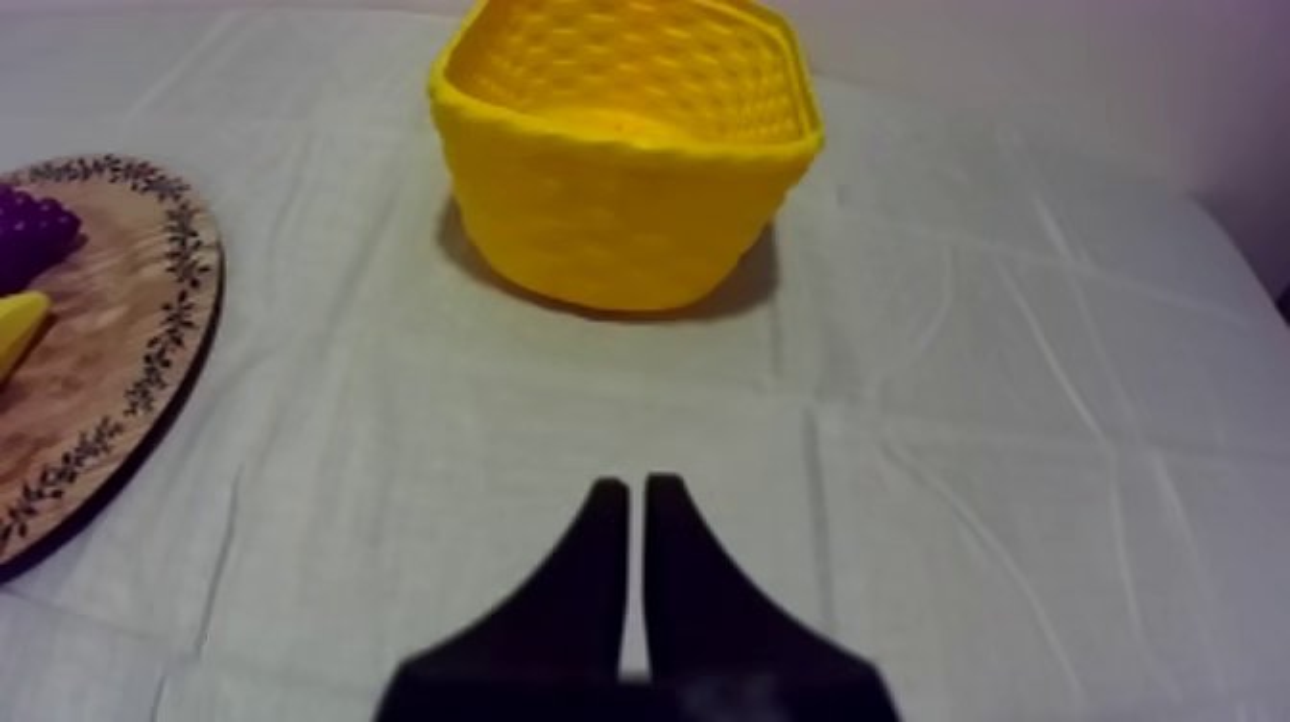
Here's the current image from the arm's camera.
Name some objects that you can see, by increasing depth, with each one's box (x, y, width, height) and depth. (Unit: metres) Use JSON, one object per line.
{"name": "yellow basket", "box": [428, 0, 396, 311], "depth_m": 0.281}
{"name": "round wooden plate", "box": [0, 156, 223, 426], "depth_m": 0.302}

